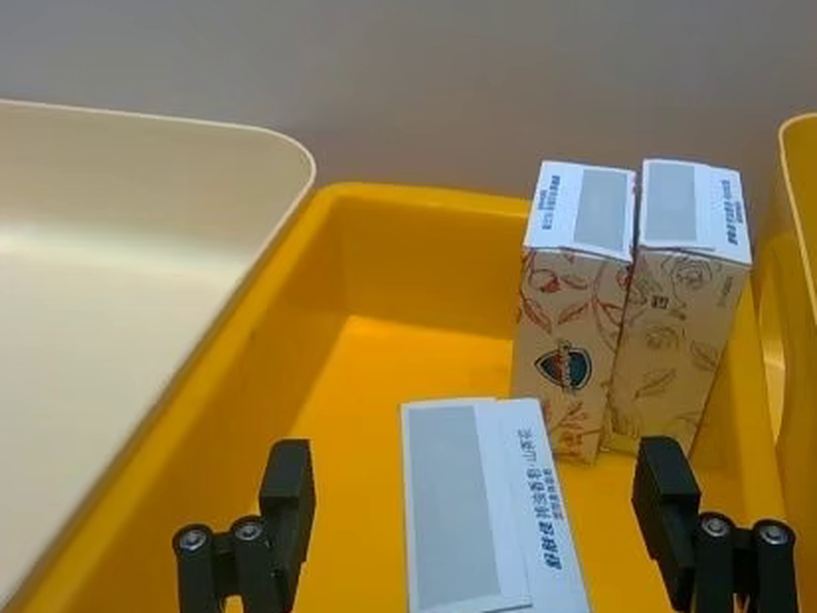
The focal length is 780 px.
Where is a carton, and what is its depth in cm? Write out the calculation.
Location: (691, 269)
Endpoints: (627, 302), (731, 318)
Apparent size = √((731 - 627)² + (318 - 302)²) = 105 px
Real size ≈ 3.4 cm
Depth = focal length × real size / apparent size = 780 × 3.4 / 105 = 25.3 cm
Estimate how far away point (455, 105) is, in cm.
34.2
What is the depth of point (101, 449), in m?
0.324
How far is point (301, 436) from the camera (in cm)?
31.9
